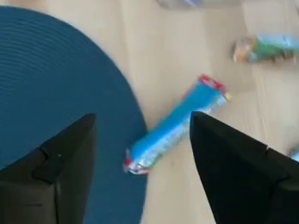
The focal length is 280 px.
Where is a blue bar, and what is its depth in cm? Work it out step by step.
Pixel: (176, 125)
Endpoints: (130, 172), (219, 83)
Span in pixels = √((219 - 130)² + (172 - 83)²) = 126 px
Physical span ≈ 13.4 cm
Depth = focal length · physical span / span in pixels = 280 · 13.4 / 126 = 29.8 cm
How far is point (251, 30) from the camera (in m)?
0.323
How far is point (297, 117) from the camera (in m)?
0.309
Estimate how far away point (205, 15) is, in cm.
32.8
